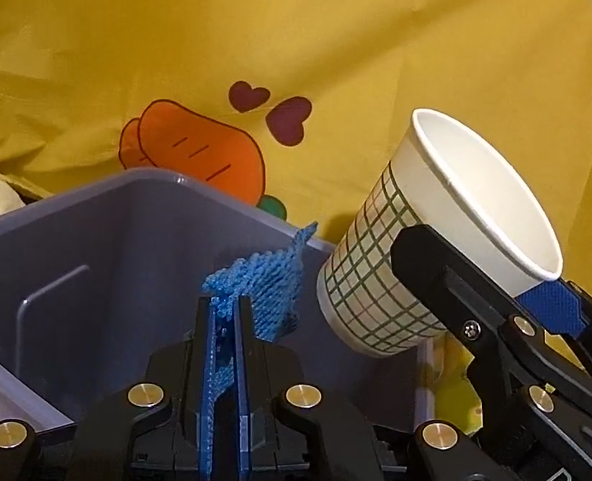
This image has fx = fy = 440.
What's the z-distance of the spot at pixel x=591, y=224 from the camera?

33.9 cm

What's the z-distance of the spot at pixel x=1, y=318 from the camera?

20.2 cm

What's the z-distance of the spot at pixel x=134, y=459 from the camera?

6.5 cm

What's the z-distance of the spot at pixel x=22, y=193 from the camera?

42.7 cm

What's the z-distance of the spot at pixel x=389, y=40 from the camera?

33.6 cm

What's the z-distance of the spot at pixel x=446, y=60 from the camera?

33.4 cm

